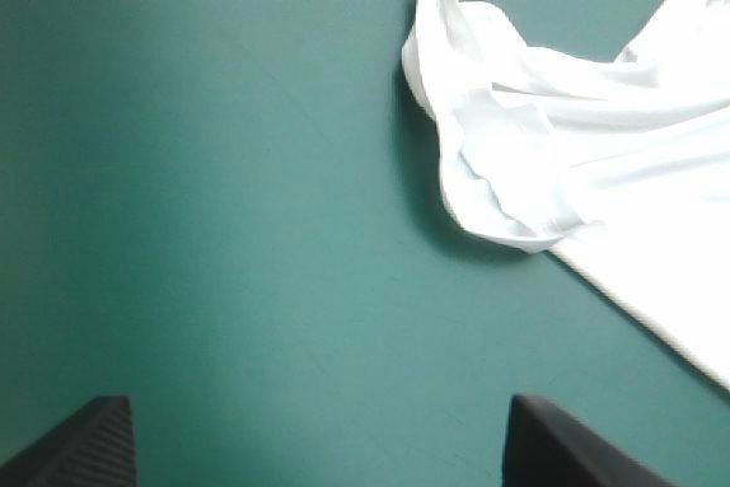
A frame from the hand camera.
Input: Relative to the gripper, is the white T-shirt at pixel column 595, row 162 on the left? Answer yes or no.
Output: No.
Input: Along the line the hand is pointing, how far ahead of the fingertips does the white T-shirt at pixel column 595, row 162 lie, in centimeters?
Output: Something like 30.2 centimeters.
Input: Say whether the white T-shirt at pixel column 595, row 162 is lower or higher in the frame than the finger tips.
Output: The white T-shirt at pixel column 595, row 162 is higher in the frame.
